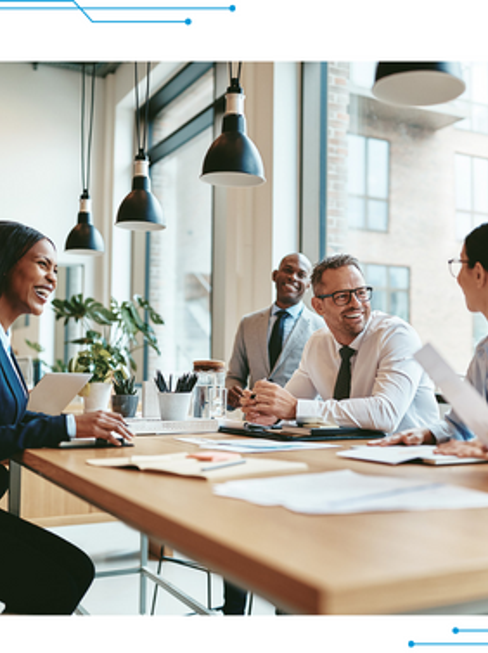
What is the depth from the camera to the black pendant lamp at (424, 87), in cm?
193.4
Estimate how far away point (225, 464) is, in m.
1.503
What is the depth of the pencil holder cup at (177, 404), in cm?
249.8
